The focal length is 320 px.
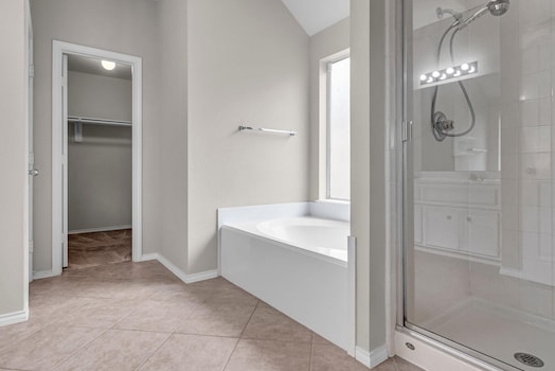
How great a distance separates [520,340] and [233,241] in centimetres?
181

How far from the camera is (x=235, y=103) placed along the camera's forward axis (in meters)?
2.75

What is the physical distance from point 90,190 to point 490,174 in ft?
16.0

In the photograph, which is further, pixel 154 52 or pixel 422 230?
pixel 154 52

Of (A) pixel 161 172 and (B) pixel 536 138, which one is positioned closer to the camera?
(B) pixel 536 138

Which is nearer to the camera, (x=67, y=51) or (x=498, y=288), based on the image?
(x=498, y=288)

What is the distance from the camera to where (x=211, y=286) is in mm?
2489

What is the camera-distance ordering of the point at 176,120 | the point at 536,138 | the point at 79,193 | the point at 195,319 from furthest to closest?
the point at 79,193
the point at 176,120
the point at 195,319
the point at 536,138

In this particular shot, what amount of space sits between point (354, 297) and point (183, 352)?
2.86 feet

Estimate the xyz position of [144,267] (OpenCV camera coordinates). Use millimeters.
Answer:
(-1210, 744, 2969)

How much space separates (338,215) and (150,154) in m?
1.90

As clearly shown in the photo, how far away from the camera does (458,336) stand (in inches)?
56.8

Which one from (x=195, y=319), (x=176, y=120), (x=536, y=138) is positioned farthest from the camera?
(x=176, y=120)

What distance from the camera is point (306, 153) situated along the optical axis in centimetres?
325

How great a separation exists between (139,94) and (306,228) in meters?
2.02

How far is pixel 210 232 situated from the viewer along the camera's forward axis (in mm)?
2664

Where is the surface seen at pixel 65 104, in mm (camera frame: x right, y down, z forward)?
(-1866, -715, 2834)

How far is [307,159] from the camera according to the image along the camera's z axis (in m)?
3.26

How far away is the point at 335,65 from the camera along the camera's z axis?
124 inches

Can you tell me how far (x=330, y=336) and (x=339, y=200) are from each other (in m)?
1.61

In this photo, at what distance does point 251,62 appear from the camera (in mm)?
2828

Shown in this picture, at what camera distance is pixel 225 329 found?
1825 mm

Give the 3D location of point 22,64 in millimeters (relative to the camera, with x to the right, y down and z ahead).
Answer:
(-1481, -707, 1871)
